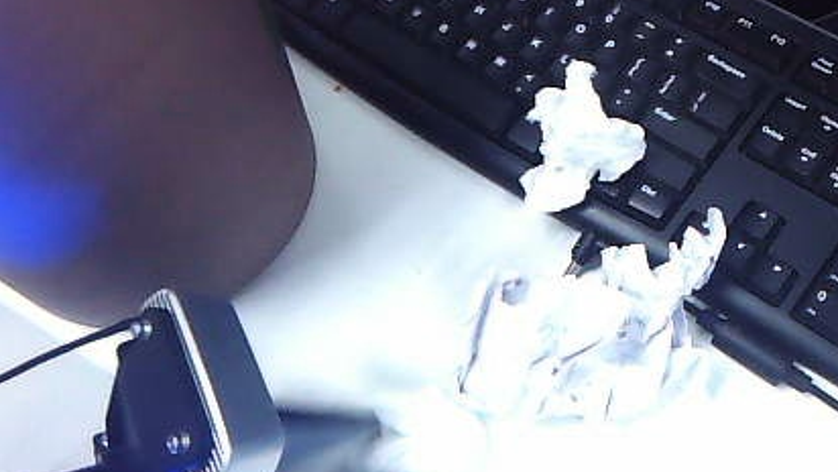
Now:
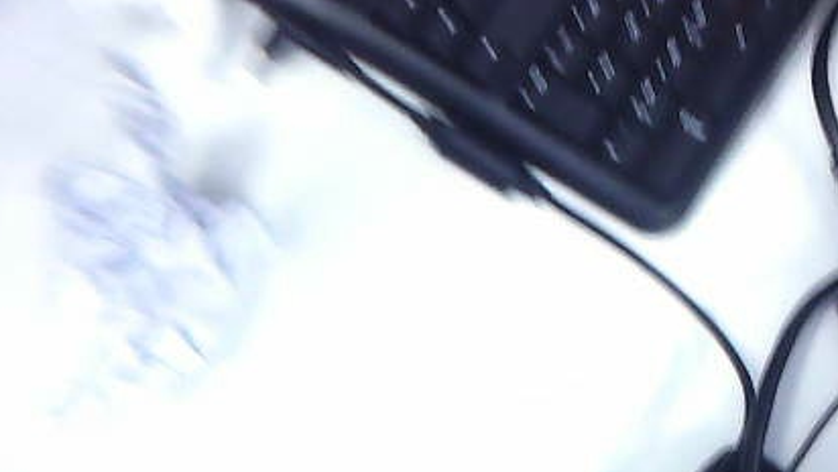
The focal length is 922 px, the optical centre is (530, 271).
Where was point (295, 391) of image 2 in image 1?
out of view
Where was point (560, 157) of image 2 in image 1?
out of view
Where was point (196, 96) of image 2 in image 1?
[530, 303]
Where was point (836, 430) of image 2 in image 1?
out of view
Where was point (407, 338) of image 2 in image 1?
out of view
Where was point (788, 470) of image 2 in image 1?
out of view
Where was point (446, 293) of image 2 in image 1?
out of view
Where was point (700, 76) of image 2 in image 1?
out of view
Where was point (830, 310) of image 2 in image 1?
out of view
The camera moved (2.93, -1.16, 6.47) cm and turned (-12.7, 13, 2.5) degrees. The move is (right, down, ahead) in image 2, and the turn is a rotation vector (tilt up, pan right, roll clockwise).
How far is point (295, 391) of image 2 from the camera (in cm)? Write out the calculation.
Same point in image 1: out of view, so can't triangulate
Estimated depth ≈ 33.8 cm
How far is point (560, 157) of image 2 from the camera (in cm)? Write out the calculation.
Same point in image 1: out of view, so can't triangulate
Estimated depth ≈ 35.8 cm
